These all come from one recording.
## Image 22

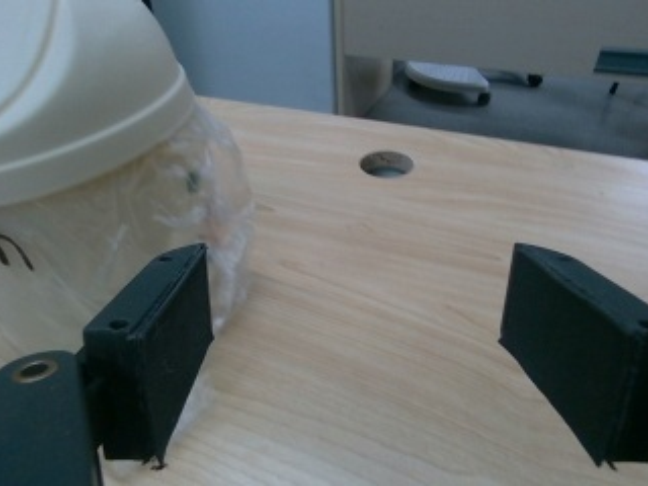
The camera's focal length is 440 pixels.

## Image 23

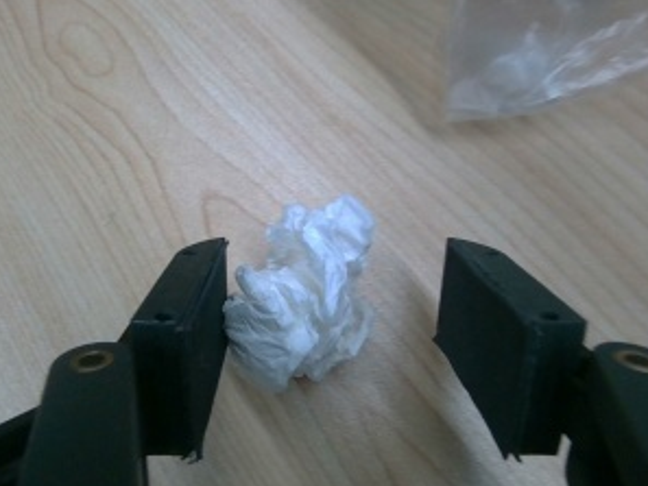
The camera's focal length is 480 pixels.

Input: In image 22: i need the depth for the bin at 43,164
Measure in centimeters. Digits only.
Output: 15.6
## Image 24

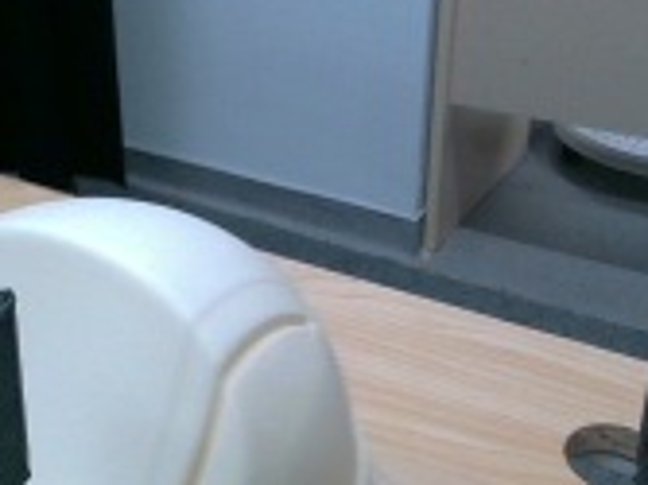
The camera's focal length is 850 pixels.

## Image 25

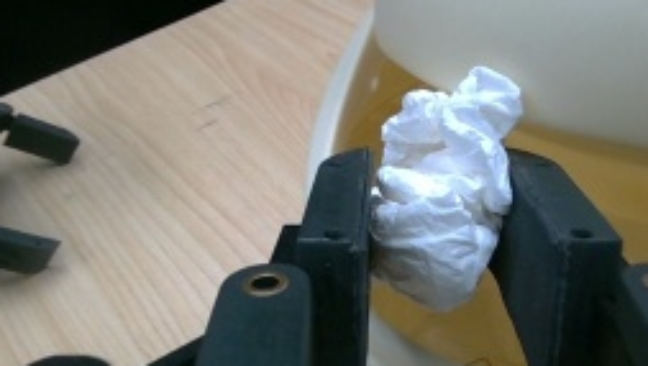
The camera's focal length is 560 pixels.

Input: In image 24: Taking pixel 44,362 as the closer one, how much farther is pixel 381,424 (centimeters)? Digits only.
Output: 25.3
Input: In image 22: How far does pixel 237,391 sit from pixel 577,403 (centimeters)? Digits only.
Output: 18.9
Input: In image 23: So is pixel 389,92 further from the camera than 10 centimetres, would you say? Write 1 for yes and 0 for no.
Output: 1
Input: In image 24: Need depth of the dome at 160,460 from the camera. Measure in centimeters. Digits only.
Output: 15.7
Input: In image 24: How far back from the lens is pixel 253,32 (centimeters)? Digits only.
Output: 157.9
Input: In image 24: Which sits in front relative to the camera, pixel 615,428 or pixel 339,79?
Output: pixel 615,428
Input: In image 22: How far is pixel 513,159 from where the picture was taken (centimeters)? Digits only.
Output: 40.4
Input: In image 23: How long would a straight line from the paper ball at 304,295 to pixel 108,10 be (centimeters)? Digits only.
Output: 12.7
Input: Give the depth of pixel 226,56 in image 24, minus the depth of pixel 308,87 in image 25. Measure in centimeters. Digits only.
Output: 120.6
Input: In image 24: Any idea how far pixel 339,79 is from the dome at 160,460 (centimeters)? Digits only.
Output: 143.5
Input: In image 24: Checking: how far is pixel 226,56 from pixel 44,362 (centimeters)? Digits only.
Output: 151.7
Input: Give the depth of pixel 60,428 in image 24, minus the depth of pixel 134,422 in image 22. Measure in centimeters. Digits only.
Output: 9.4
